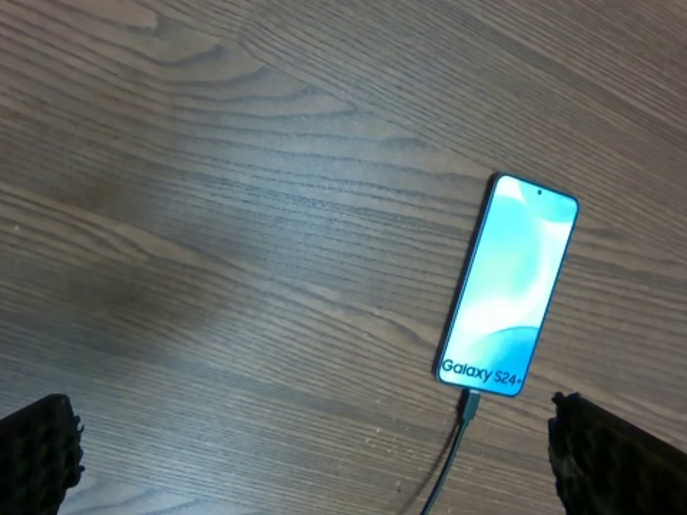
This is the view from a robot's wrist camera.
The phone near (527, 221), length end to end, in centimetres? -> Around 15.5 cm.
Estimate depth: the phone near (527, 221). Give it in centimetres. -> Around 33.6 cm.
